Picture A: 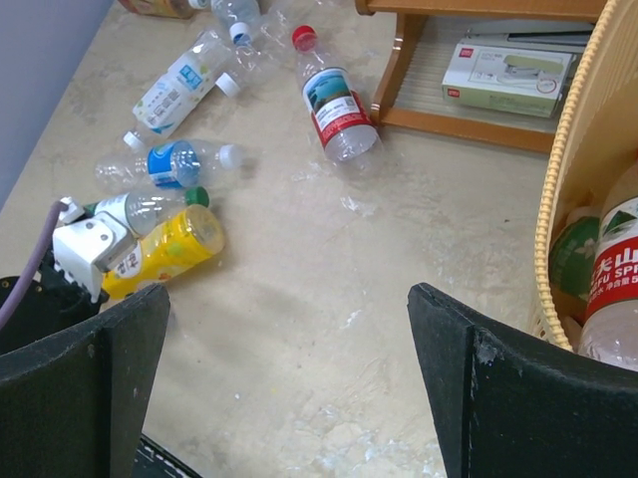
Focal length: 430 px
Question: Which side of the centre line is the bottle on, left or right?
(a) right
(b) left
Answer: (b)

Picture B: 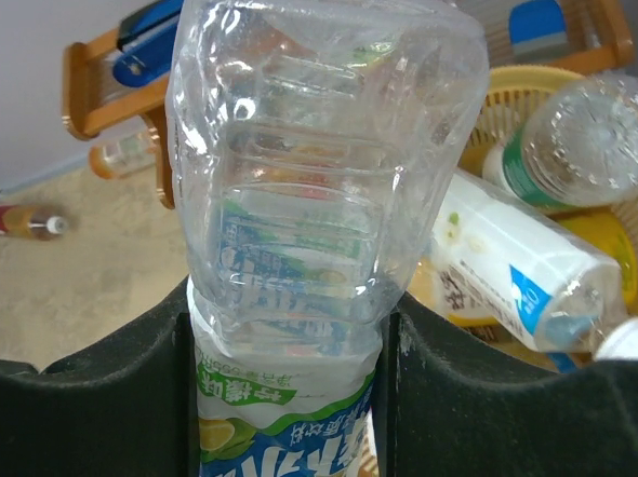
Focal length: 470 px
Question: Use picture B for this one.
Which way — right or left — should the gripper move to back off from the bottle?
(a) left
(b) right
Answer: (a)

